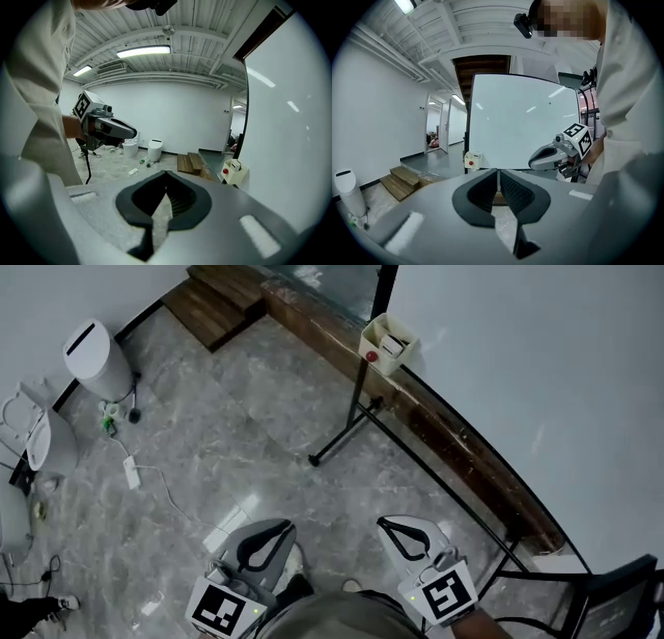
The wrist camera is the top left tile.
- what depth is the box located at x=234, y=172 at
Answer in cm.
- 29.5 cm
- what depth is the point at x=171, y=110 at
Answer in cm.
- 249.1 cm
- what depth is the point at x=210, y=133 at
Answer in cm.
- 245.6 cm
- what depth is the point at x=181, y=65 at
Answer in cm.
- 193.9 cm
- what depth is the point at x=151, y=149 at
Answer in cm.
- 202.7 cm
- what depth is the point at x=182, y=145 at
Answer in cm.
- 262.1 cm
